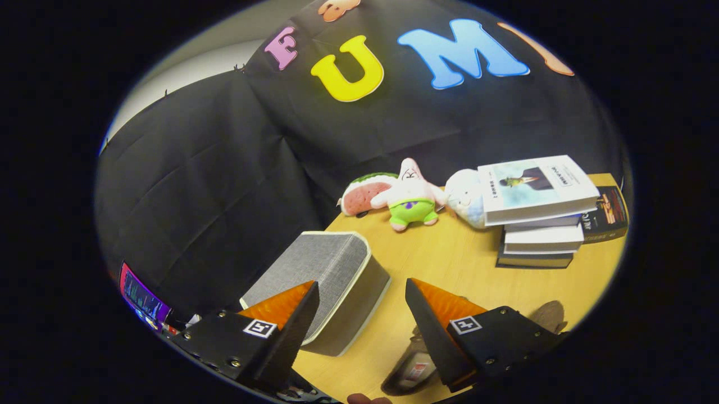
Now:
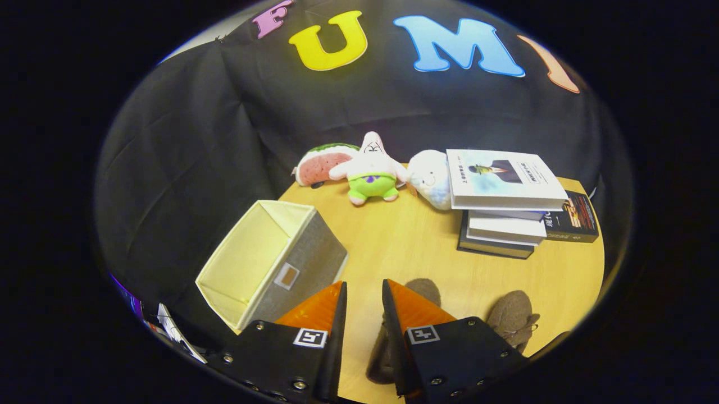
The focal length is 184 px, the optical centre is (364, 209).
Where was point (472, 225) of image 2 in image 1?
[508, 240]
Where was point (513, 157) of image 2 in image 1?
[543, 162]
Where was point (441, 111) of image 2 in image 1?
[467, 129]
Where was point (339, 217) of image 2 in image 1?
[382, 243]
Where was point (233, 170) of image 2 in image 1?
[282, 202]
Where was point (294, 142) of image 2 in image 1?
[338, 174]
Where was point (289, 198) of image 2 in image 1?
[335, 228]
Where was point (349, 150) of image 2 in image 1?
[388, 178]
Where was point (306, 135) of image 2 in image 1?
[348, 167]
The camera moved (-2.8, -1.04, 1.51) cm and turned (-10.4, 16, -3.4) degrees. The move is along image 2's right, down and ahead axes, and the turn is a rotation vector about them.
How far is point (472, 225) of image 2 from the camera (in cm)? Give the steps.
Match in image 1: (508, 240)
Lens distortion: too large to triangulate
Estimated depth ≈ 29.2 cm
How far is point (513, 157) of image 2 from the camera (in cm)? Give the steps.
Match in image 1: (543, 162)
Lens distortion: too large to triangulate
Estimated depth ≈ 30.6 cm
